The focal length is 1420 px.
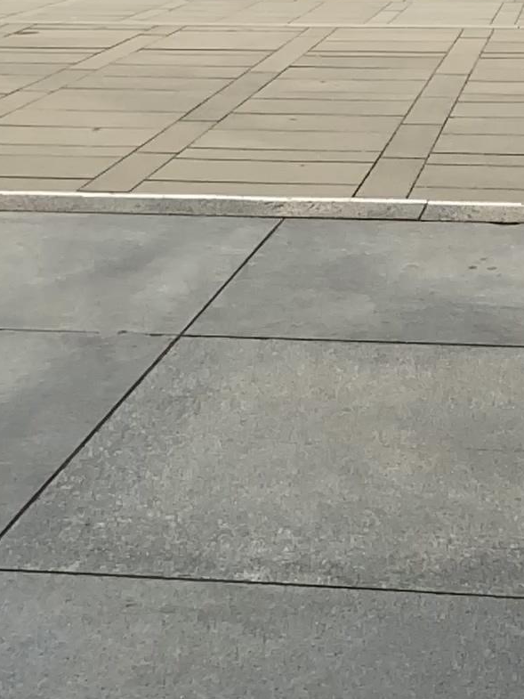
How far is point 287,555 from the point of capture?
2.86 m

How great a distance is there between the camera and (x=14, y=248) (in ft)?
16.4

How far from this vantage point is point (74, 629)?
264 centimetres

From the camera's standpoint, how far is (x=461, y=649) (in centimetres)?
250

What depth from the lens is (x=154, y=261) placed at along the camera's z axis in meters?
4.87

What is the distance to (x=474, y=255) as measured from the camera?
191 inches

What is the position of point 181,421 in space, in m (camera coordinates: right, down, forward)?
(-0.19, 0.17, 3.53)

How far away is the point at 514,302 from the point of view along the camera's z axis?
434 centimetres

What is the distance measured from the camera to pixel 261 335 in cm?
412

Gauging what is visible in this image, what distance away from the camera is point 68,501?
312 centimetres
